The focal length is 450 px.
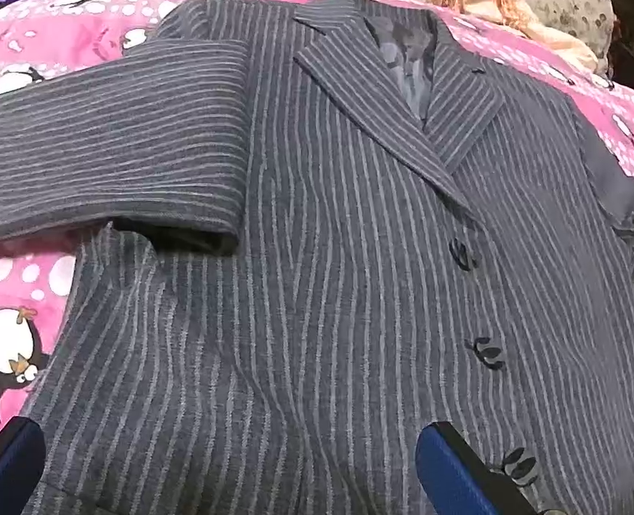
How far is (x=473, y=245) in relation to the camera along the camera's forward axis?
0.283m

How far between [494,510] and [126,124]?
0.865 feet

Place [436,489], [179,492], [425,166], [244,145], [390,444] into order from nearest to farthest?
[436,489] → [179,492] → [390,444] → [244,145] → [425,166]

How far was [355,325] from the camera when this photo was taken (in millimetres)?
225

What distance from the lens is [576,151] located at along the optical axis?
367 mm

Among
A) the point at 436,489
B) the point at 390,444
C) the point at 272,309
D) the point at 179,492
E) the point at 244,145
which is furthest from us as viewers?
the point at 244,145

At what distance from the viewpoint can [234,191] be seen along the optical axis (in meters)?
0.228

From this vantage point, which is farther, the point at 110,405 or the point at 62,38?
the point at 62,38

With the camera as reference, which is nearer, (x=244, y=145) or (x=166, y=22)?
(x=244, y=145)

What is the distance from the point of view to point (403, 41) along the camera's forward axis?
38.0 centimetres

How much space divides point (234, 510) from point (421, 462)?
0.287 feet

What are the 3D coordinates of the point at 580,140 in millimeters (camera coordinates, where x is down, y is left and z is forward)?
(-116, -260, 371)

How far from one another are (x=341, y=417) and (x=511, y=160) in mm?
277

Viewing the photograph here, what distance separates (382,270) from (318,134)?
0.397 ft

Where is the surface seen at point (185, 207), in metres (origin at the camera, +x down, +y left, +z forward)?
(-0.025, 0.062, 0.208)

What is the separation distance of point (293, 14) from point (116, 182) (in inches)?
9.88

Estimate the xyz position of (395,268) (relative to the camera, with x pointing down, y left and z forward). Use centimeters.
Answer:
(0.6, -4.5, 25.2)

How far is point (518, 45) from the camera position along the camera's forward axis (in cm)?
53.6

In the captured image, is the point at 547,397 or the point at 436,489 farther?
the point at 547,397

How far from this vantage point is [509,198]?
33.0 centimetres

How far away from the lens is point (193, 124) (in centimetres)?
24.6

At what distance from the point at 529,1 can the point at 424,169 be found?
0.920 m

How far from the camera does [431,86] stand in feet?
1.206
